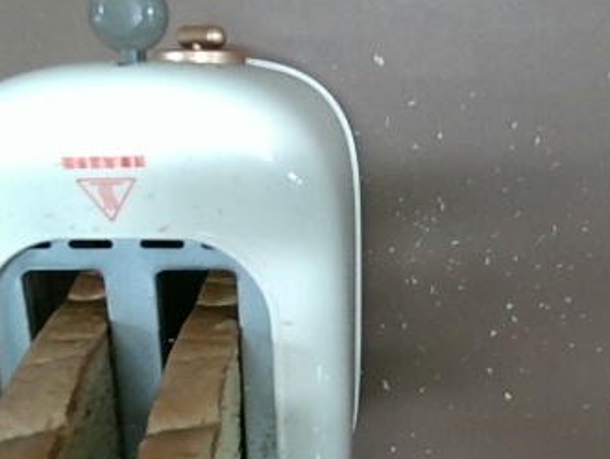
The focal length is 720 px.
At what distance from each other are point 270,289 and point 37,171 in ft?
0.248

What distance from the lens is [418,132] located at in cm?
36.7

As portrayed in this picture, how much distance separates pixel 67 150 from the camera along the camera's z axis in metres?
0.218

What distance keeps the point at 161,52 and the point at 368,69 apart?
0.326 feet

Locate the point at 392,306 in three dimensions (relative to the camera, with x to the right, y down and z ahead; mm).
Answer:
(48, 42, 387)

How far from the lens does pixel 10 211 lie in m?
0.223

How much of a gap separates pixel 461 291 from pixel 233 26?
179 millimetres

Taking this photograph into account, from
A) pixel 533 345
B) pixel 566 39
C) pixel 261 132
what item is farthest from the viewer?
pixel 533 345

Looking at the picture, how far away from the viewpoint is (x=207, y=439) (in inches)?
7.17

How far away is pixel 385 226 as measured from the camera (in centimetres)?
37.8

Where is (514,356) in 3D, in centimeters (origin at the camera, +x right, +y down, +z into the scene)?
(11.7, 7.1, 38.8)

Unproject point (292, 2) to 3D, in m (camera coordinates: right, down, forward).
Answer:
(-0.005, -0.110, 0.359)

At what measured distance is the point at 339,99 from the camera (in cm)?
36.7

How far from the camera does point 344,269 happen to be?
24.2 cm

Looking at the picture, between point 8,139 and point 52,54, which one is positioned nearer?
point 8,139

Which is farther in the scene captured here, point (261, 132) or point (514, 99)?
point (514, 99)

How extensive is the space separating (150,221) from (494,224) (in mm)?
211

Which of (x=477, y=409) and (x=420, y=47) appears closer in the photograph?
(x=420, y=47)

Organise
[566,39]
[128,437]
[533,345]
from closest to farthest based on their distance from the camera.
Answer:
[128,437] < [566,39] < [533,345]

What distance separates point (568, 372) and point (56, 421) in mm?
290

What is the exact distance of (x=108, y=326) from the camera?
236 mm

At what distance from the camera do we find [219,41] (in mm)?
319

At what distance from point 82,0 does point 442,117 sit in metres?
0.185
